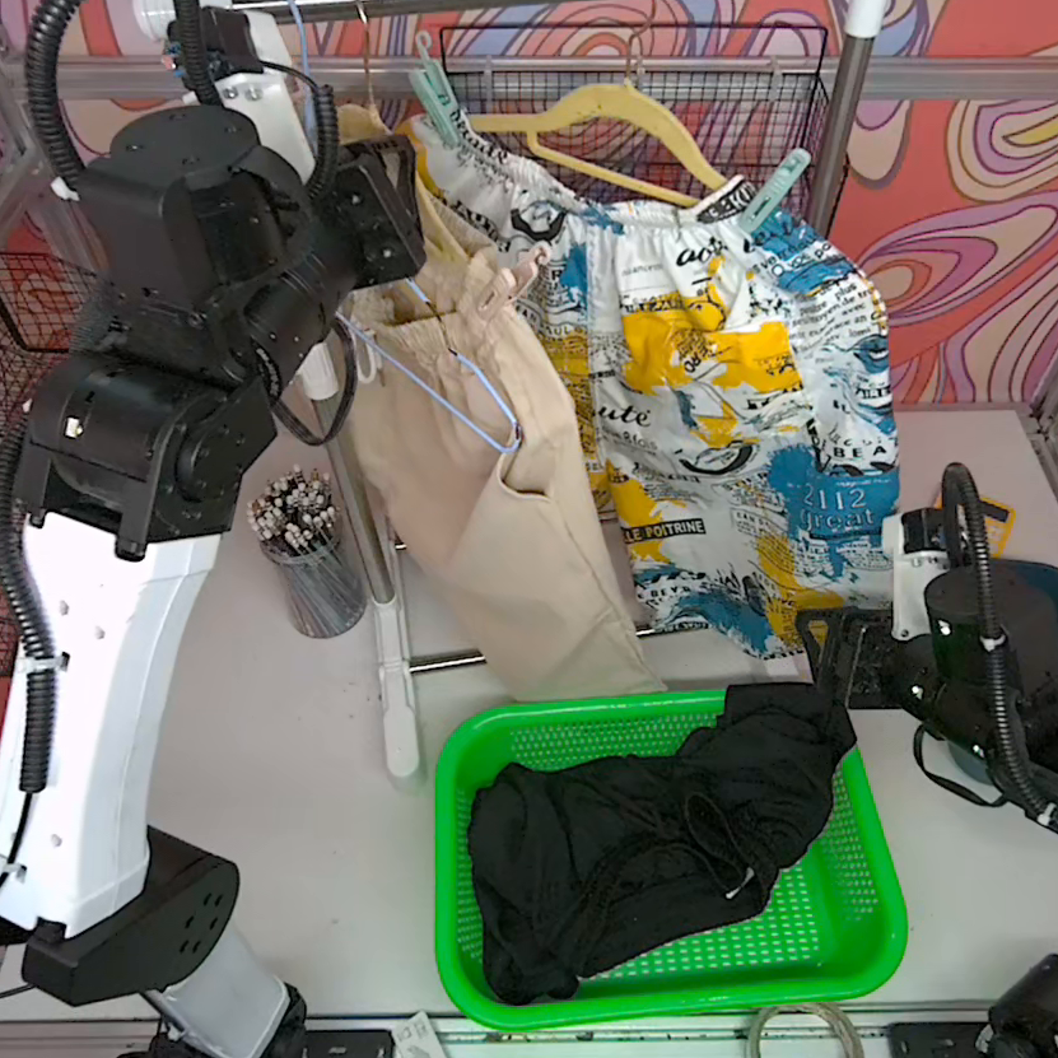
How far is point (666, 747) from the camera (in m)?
0.89
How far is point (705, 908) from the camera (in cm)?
80.2
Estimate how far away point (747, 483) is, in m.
0.81
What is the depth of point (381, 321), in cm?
65.3
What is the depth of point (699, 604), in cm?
94.4
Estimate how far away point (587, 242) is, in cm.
69.6
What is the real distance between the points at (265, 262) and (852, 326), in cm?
39.9
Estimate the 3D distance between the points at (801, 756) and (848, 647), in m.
0.18
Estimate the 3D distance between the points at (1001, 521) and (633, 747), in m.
0.54
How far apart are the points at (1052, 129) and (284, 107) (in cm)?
85.2
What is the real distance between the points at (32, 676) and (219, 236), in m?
0.20
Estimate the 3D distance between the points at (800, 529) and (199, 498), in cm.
51.9
